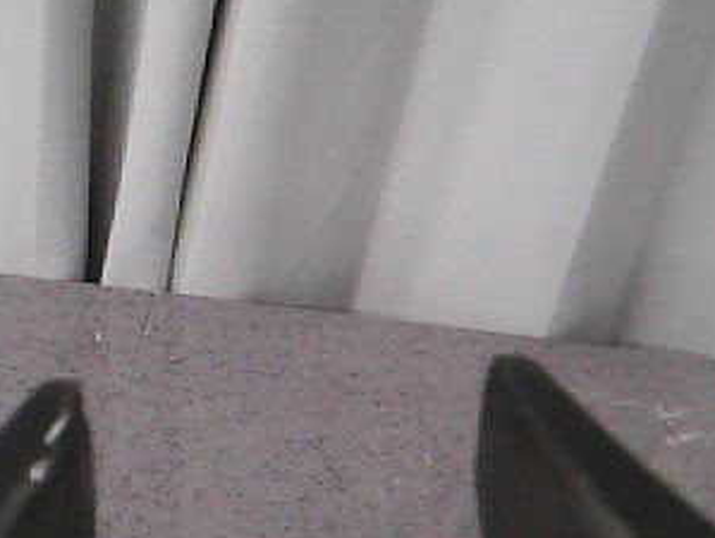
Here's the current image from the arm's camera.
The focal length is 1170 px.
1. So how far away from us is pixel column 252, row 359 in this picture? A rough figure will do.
Its depth is about 68 cm.
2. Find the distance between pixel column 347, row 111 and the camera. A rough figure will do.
It's roughly 68 cm from the lens.
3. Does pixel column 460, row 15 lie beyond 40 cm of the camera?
Yes
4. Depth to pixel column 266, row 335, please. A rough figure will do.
Pixel column 266, row 335 sits about 70 cm away.
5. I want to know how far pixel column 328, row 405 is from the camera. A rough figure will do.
Its depth is about 66 cm.
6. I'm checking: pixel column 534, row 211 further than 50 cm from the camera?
Yes
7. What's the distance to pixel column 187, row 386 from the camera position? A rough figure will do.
Around 65 cm.
